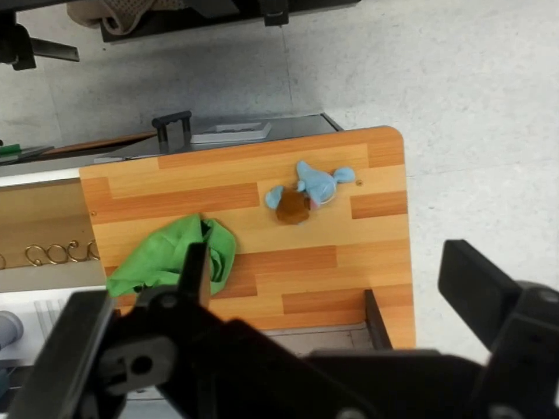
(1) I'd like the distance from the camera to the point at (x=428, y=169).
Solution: Roughly 103.0 cm
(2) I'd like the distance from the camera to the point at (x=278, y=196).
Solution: Roughly 51.6 cm
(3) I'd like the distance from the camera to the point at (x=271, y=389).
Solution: Roughly 8.3 cm
